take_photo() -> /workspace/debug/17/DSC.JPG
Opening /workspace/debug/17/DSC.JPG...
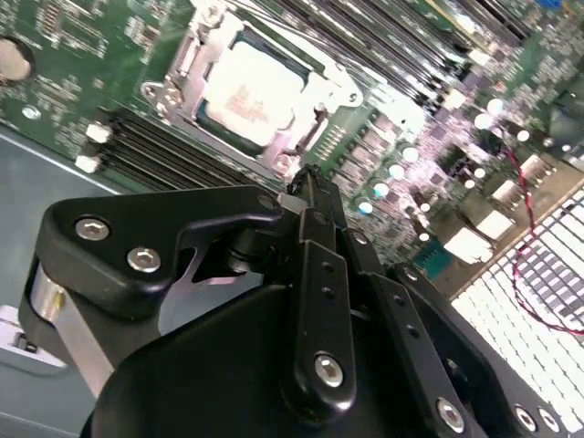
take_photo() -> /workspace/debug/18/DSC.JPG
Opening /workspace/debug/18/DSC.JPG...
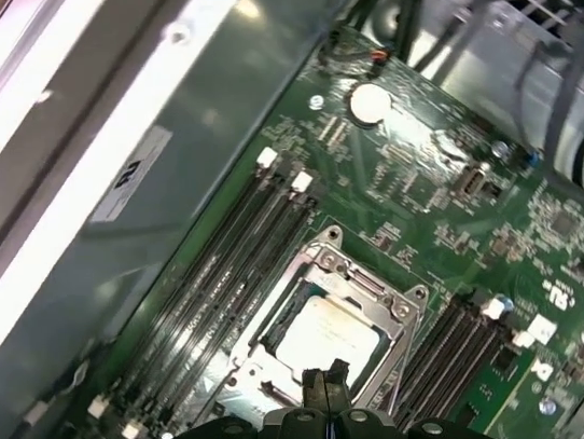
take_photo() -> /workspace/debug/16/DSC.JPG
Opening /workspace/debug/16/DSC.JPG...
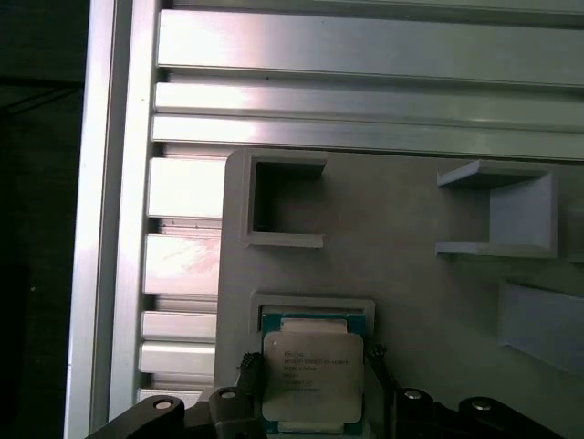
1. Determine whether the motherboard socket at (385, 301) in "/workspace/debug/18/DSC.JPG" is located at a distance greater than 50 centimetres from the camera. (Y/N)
N
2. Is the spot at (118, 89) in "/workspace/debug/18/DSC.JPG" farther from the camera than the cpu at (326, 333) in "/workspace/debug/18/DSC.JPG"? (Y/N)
N
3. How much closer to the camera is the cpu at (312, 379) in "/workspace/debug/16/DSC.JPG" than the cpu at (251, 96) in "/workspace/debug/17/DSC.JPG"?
3 centimetres
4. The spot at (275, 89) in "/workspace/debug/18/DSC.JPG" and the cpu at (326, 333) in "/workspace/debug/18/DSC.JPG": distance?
13 centimetres
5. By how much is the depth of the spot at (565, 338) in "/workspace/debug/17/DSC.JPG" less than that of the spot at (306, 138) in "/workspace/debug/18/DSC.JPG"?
7 centimetres
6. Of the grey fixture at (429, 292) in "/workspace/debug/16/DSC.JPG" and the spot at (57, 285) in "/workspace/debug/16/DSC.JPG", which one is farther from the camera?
the spot at (57, 285) in "/workspace/debug/16/DSC.JPG"
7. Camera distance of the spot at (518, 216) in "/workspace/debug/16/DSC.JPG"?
16 centimetres
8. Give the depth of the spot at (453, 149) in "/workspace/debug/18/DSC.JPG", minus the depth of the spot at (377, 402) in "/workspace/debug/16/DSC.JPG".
10 centimetres
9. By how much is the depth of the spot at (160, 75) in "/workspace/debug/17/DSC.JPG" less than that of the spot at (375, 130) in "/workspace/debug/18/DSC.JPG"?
3 centimetres
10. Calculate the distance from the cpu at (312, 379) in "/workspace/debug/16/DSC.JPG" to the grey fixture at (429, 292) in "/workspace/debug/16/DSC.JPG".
7 centimetres
